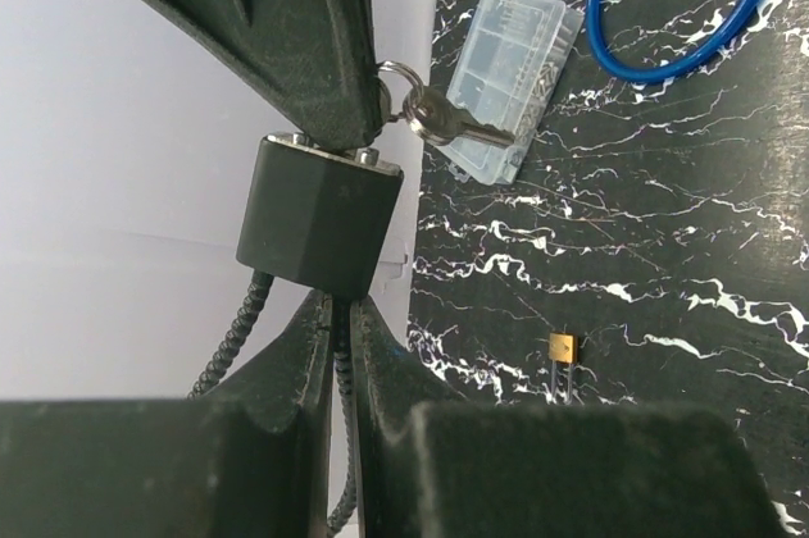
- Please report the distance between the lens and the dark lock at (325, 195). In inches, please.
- 4.8 in
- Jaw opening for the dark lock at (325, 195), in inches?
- 1.3 in
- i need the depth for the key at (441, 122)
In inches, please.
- 5.0 in
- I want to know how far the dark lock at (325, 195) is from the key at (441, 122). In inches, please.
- 1.2 in
